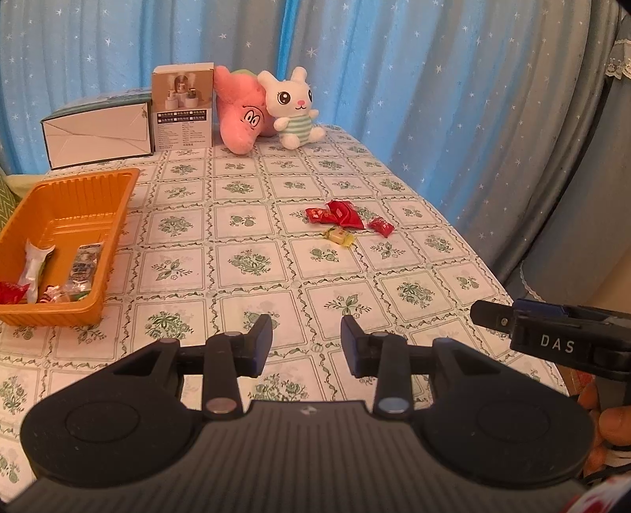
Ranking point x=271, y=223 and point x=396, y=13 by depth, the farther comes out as point x=396, y=13.
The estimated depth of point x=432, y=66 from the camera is 734 mm.
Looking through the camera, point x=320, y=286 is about 356 mm away.
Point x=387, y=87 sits 806 mm from the camera.
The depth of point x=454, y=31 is 622 mm.
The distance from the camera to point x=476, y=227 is 1142 mm.
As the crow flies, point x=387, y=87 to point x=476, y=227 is 726 mm.
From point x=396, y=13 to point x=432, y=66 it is 205 mm.
